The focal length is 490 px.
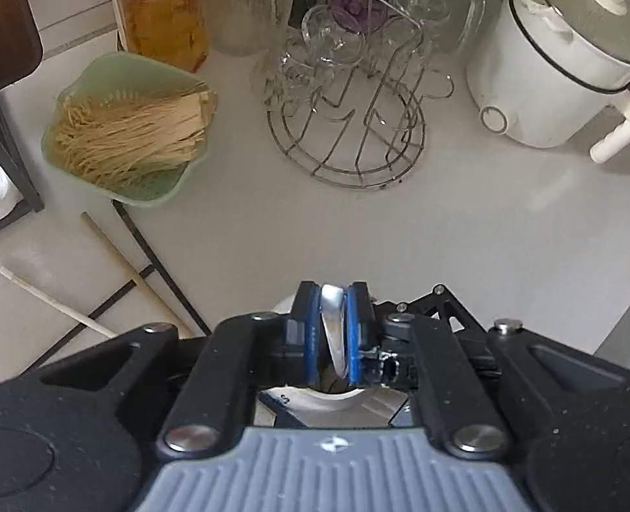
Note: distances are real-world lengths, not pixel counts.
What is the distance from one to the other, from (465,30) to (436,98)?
95mm

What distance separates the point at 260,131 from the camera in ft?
1.571

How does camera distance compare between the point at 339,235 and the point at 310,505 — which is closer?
the point at 310,505

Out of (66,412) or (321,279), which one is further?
(321,279)

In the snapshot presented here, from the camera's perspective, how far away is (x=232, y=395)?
0.247 feet

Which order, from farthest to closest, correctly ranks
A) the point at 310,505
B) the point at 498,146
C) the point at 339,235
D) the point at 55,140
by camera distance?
the point at 498,146, the point at 339,235, the point at 55,140, the point at 310,505

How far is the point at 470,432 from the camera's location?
0.211 ft

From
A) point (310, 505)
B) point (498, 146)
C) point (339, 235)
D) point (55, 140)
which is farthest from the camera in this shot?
point (498, 146)

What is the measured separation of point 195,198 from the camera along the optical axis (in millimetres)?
443

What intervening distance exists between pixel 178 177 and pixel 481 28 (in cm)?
42.8

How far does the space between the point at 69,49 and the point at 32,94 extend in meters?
0.070

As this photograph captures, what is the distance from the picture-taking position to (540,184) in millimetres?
524

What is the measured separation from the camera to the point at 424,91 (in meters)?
0.536

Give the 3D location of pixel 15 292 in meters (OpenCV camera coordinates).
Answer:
(-0.268, 0.042, 0.382)

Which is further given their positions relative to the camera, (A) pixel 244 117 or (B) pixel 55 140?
(A) pixel 244 117

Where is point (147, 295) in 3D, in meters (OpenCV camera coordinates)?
(-0.143, 0.037, 0.405)

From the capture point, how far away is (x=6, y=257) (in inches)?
15.33

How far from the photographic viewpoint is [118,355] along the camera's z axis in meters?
0.088

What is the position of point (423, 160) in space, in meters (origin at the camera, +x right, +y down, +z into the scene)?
(0.115, -0.100, 0.504)

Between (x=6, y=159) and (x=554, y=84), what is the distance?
506 mm

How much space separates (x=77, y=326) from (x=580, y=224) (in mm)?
539

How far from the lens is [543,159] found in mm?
537
